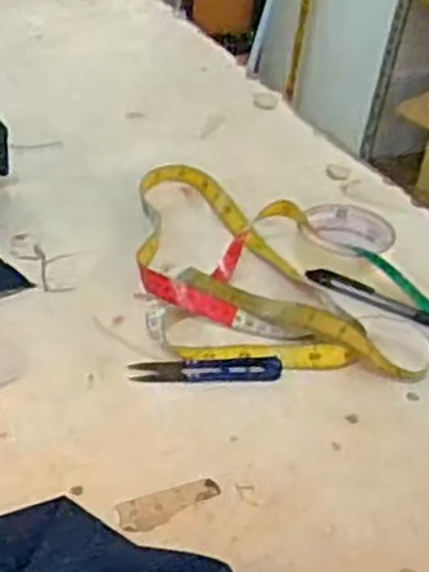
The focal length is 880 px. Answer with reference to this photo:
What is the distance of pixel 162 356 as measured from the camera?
0.623m

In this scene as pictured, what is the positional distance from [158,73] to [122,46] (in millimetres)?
76

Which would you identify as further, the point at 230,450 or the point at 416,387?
the point at 416,387

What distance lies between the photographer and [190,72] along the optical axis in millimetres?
1057

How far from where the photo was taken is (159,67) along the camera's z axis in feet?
3.460

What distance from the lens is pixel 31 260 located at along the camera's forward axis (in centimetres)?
71.0

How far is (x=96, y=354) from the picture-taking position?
624 millimetres

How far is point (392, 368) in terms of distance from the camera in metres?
0.636

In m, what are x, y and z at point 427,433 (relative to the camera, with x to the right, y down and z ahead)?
(0.141, 0.099, 0.587)

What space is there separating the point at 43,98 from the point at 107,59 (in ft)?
0.422

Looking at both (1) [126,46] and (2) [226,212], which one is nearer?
(2) [226,212]

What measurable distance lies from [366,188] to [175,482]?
16.25 inches

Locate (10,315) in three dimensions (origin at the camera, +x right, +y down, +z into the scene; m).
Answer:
(-0.151, 0.022, 0.645)

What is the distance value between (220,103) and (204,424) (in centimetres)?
49.8

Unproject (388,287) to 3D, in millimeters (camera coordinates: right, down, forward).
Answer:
(136, 3, 705)

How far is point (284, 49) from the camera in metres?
2.306

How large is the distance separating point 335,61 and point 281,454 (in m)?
1.727

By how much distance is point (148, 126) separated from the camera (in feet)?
3.056

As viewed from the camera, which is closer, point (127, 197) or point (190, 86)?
point (127, 197)

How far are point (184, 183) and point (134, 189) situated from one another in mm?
49

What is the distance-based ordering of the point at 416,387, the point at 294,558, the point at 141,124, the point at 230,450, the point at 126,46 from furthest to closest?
the point at 126,46, the point at 141,124, the point at 416,387, the point at 230,450, the point at 294,558

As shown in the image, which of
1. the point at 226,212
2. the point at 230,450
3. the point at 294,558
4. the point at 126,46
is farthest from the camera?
the point at 126,46

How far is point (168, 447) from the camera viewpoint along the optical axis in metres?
0.558
